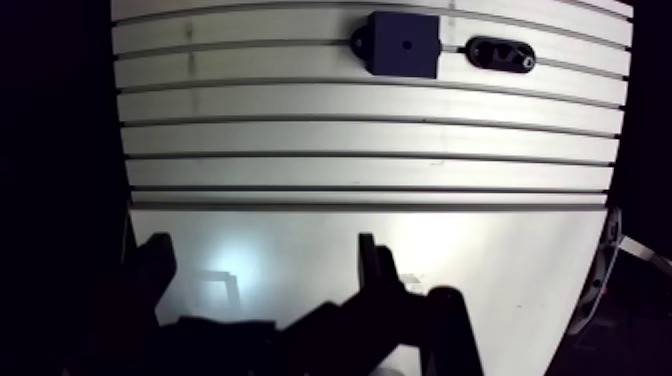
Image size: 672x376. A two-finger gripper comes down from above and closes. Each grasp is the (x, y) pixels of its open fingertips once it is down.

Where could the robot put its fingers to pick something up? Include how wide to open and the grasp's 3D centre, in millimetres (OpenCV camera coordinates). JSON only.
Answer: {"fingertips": [[501, 78], [503, 35]], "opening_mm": 60, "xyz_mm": [230, -191, 456]}

